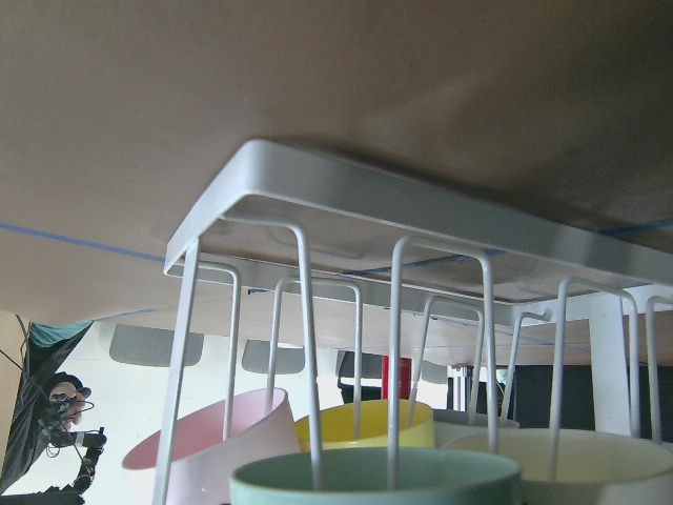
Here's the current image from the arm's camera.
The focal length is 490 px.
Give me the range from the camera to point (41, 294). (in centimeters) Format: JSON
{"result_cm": 40.6}
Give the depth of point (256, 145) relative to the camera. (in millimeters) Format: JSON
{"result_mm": 121}
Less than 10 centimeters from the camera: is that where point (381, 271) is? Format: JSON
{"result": false}
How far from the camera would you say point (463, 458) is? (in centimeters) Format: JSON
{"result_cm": 16.1}
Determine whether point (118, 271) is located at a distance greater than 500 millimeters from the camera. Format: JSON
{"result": false}
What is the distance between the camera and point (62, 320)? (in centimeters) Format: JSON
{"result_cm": 58.9}
